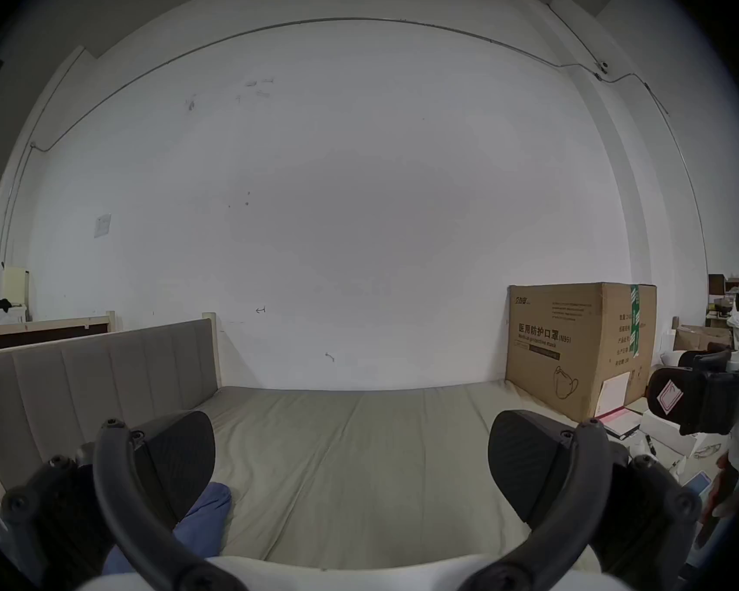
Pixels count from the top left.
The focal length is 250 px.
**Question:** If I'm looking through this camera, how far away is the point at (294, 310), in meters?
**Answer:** Depth: 1.11 m.

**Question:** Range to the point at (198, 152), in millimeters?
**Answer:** Estimated at 1073 mm.

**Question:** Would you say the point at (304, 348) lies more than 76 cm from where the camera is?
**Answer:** Yes.

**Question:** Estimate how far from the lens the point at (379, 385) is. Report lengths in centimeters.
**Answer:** About 113 cm.

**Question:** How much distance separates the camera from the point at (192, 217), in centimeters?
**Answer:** Depth: 108 cm.

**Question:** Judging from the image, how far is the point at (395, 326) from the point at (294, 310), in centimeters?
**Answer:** Estimated: 48 cm.

